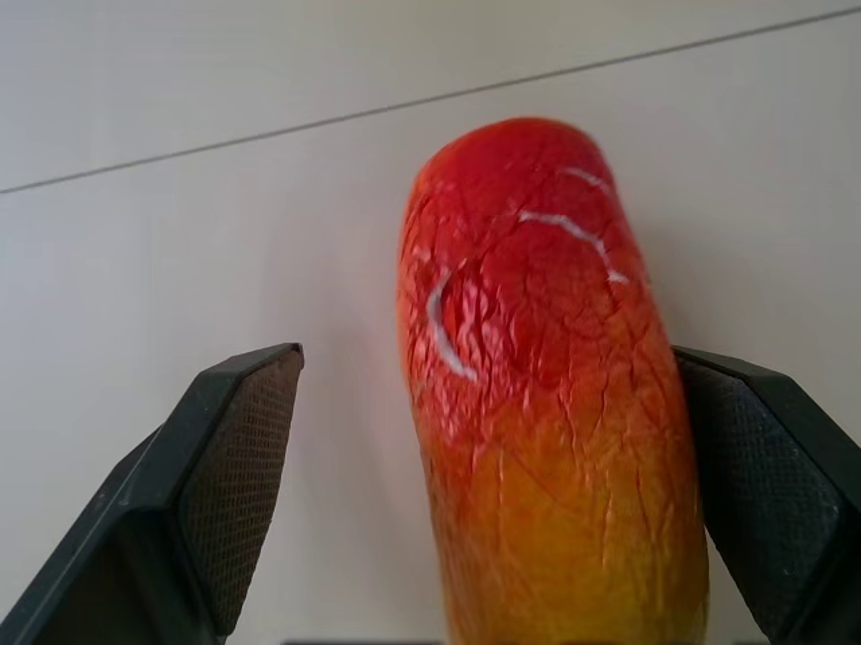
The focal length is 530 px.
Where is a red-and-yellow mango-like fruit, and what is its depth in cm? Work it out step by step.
Pixel: (540, 366)
Edge pixels: (413, 414), (675, 368)
Size in pixels = √((675 − 413)² + (414 − 368)²) = 266 px
Physical size ≈ 4.0 cm
Distance = focal length × physical size ÷ size in pixels = 530 × 4.0 ÷ 266 = 8.0 cm
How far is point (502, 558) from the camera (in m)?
0.07
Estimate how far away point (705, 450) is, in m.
0.08
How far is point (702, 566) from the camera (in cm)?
7.1
